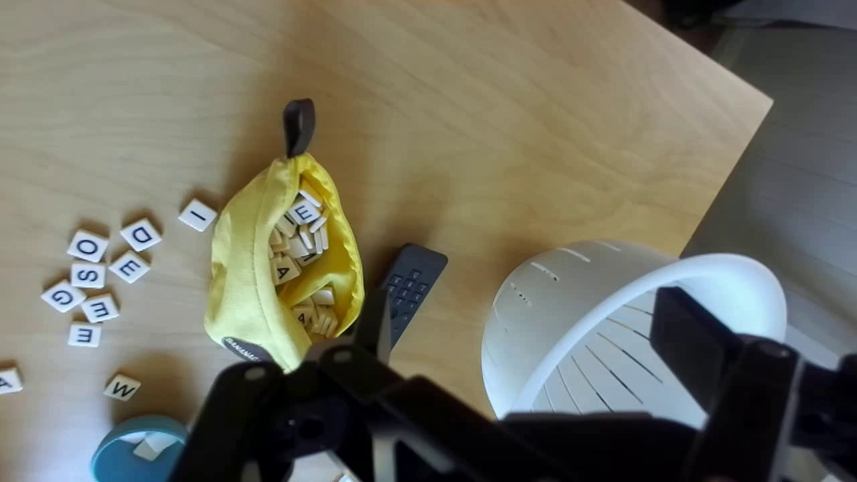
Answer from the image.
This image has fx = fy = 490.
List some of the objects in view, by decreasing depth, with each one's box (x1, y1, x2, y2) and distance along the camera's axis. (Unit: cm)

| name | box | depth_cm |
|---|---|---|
| black remote control | [379, 243, 448, 348] | 41.0 |
| white letter tile | [104, 374, 141, 401] | 38.6 |
| white letter tile | [273, 256, 301, 285] | 37.7 |
| white letter tile | [68, 322, 102, 347] | 35.9 |
| white letter tile | [287, 197, 320, 225] | 35.8 |
| white letter tile | [0, 367, 23, 394] | 35.3 |
| white letter tile | [82, 294, 119, 323] | 35.2 |
| yellow banana pouch | [204, 99, 364, 371] | 35.2 |
| white letter tile | [179, 198, 217, 232] | 34.8 |
| white letter tile | [109, 250, 150, 283] | 34.7 |
| white letter tile | [299, 179, 323, 208] | 34.7 |
| white letter tile | [41, 280, 86, 313] | 34.0 |
| white letter tile | [120, 218, 161, 252] | 34.0 |
| white letter tile | [70, 262, 106, 289] | 33.9 |
| white letter tile | [67, 229, 108, 262] | 33.1 |

